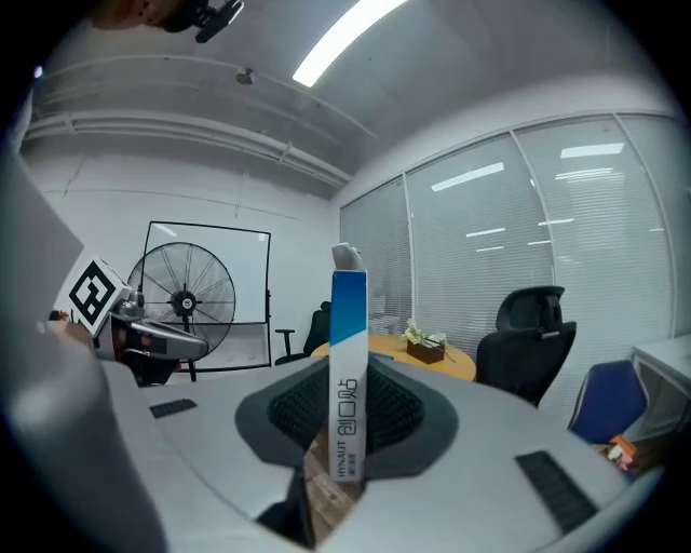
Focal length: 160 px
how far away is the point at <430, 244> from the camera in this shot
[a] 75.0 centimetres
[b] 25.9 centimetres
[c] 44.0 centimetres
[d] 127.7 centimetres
d
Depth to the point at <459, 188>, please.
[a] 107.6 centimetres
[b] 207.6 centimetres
a
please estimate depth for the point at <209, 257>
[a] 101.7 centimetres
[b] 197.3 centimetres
a
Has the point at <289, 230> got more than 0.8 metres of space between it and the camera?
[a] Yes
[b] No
a
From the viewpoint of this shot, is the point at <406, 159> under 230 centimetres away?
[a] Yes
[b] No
a
